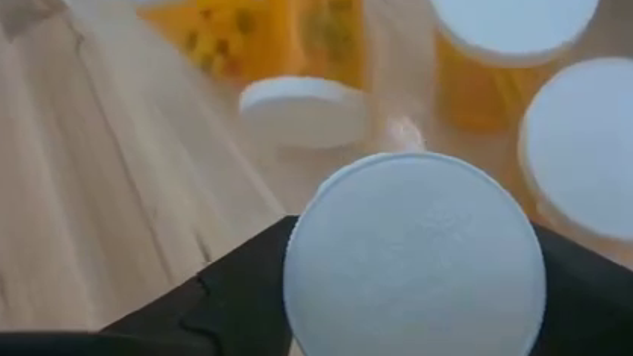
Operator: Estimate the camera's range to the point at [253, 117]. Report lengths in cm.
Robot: Estimated at 17.4 centimeters.
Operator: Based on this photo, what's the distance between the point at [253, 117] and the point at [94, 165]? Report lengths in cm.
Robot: About 9.4 centimeters, straight-line.
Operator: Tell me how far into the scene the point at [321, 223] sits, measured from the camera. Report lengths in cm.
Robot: The camera is 8.8 centimeters from the point at [321, 223].
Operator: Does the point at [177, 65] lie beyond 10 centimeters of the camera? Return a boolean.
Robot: true
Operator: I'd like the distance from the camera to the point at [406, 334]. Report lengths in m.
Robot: It's roughly 0.081 meters from the lens.
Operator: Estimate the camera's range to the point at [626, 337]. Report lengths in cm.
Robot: The camera is 6.2 centimeters from the point at [626, 337].
